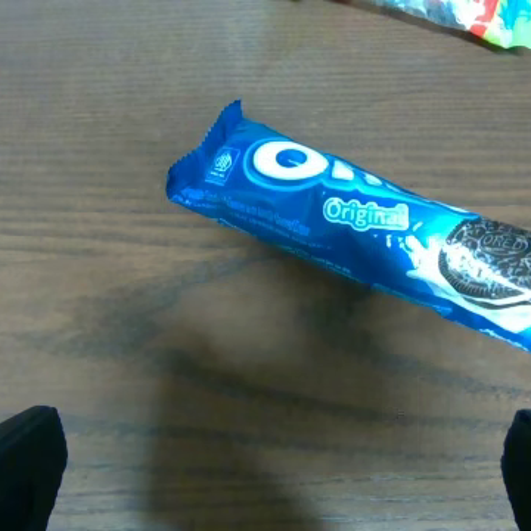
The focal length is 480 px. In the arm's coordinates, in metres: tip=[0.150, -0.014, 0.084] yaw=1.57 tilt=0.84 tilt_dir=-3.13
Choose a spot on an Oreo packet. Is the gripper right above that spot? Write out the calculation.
Oreo packet: pixel (527, 288)
Spot straight below the gripper: (280, 448)
Offset right in the image ≈ 0.086 m
Offset up in the image ≈ 0.052 m
Image right, in the arm's axes = (cos(yaw), sin(yaw)) = (cos(1.57), sin(1.57)) = (0.001, 1.000)
Image up, in the arm's axes = (-sin(yaw), cos(yaw)) = (-1.000, 0.001)
Move = offset right × image right + offset up × image up = 0.086 × (0.001, 1.000) + 0.052 × (-1.000, 0.001) = (-0.052, 0.086) m
Target = tip + move = (0.150, -0.014) + (-0.052, 0.086) = (0.098, 0.072) m
Length of the move = √((-0.052)² + 0.086²) = 0.100 m
Lined up (within 0.02 m)? 0.100 ≥ 0.02, so no
